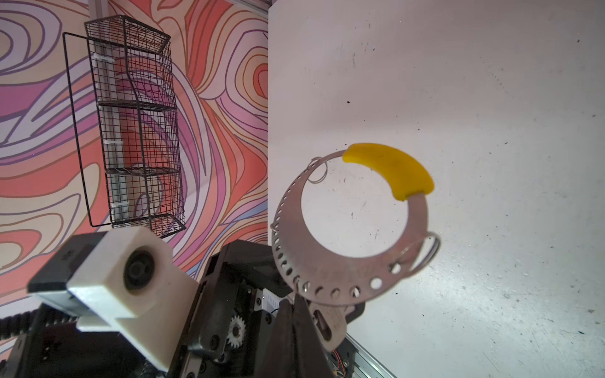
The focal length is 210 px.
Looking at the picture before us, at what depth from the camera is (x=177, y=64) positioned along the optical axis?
1.743 feet

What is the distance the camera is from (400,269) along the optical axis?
73 mm

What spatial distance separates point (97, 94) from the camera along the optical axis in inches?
17.06

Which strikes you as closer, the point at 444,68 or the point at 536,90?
the point at 536,90

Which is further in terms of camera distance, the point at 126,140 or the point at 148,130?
the point at 148,130

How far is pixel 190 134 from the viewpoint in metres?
0.571

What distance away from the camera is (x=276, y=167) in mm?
618

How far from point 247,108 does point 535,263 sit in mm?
653

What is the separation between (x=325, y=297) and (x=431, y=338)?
0.336 metres

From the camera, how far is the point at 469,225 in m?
0.260

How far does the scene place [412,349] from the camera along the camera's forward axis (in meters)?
0.330

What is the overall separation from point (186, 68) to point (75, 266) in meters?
0.584

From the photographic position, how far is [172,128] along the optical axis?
1.766ft

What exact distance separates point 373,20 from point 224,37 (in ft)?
1.378

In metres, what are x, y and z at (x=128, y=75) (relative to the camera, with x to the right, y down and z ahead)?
(-0.348, -0.228, 0.456)

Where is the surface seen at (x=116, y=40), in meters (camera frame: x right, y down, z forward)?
(-0.361, -0.288, 0.439)

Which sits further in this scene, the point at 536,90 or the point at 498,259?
the point at 498,259

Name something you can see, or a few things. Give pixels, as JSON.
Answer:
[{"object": "keyring", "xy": [343, 271]}]
